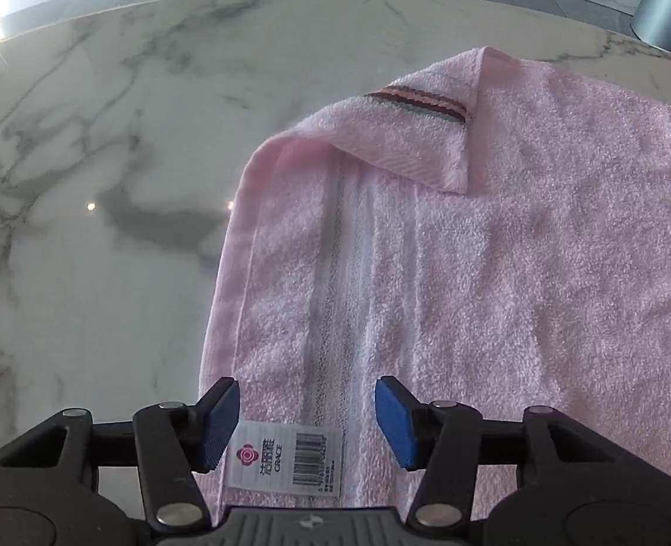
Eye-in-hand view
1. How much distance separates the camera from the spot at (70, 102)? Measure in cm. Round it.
26 centimetres
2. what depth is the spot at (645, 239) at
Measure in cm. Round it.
22 centimetres
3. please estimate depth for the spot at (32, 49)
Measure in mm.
296 millimetres
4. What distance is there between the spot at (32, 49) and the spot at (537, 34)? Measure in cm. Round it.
45 centimetres
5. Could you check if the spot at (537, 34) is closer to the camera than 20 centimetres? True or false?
false
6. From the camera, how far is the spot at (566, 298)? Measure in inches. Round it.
8 inches
